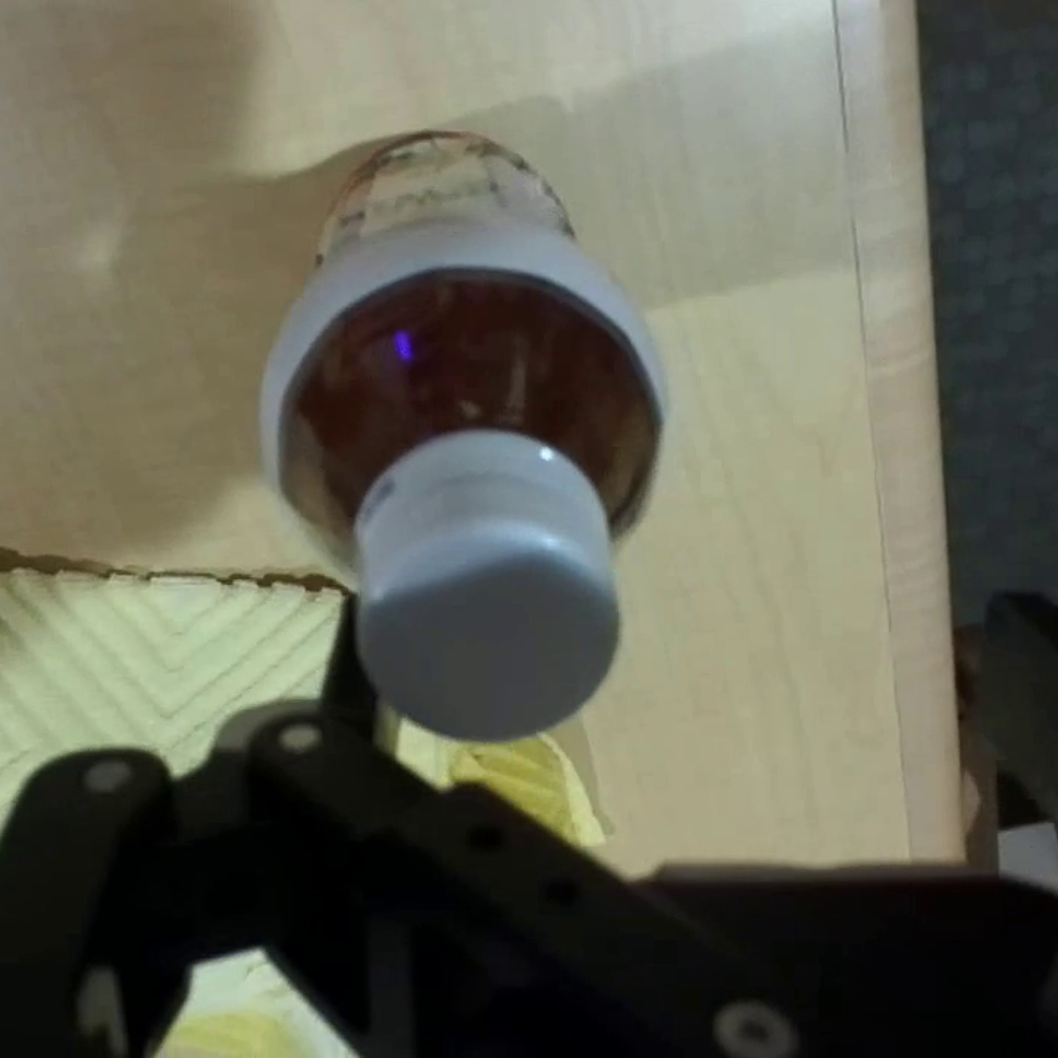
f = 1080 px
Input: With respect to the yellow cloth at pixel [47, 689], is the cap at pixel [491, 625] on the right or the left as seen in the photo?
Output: right
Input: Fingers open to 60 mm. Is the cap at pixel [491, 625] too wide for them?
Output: No.
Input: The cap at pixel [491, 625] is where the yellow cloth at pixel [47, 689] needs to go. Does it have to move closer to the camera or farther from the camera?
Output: closer
